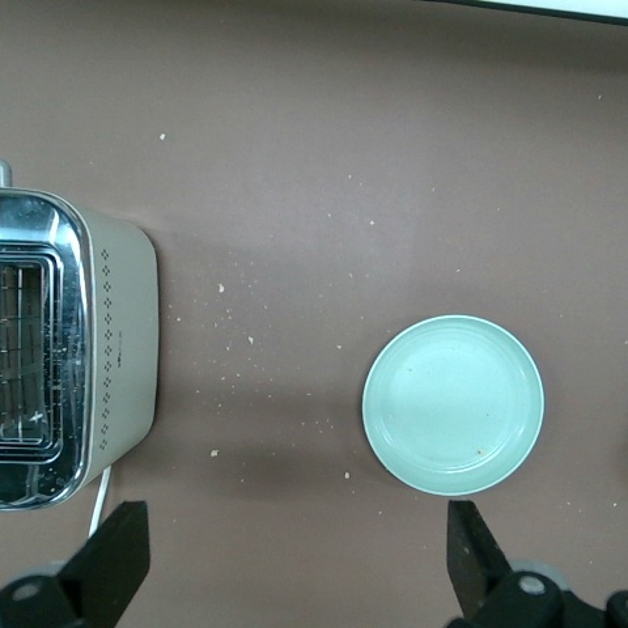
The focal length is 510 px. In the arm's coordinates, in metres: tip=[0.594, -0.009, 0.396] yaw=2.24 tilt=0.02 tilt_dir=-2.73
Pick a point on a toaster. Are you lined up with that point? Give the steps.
Toaster: at (26, 347)
Going straight down, the gripper lands at: (321, 349)
Gap right in the picture: about -0.235 m
Gap up in the picture: about 0.027 m
Picture right, in the arm's axes = (cos(yaw), sin(yaw)) = (cos(2.24), sin(2.24)) = (-0.620, 0.784)
Picture up, in the arm's axes = (-sin(yaw), cos(yaw)) = (-0.784, -0.620)
Move = gap right * picture right + gap up * picture up = -0.235 * (-0.620, 0.784) + 0.027 * (-0.784, -0.620) = (0.125, -0.201) m
Target = tip + move = (0.594, -0.009) + (0.125, -0.201) = (0.719, -0.210) m
Length of the move = sqrt(0.125^2 + (-0.201)^2) = 0.237 m
Lined up (within 0.02 m)? 0.237 >= 0.02, so no
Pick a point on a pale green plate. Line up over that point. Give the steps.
Pale green plate: at (452, 403)
Going straight down, the gripper lands at: (321, 349)
Gap right in the picture: about 0.145 m
Gap up in the picture: about -0.064 m
Picture right, in the arm's axes = (cos(yaw), sin(yaw)) = (cos(2.24), sin(2.24)) = (-0.620, 0.784)
Picture up, in the arm's axes = (-sin(yaw), cos(yaw)) = (-0.784, -0.620)
Move = gap right * picture right + gap up * picture up = 0.145 * (-0.620, 0.784) + (-0.064) * (-0.784, -0.620) = (-0.040, 0.153) m
Target = tip + move = (0.594, -0.009) + (-0.040, 0.153) = (0.554, 0.144) m
Length of the move = sqrt((-0.040)^2 + 0.153^2) = 0.158 m
Lined up before moving (within 0.02 m)? 0.158 >= 0.02, so no
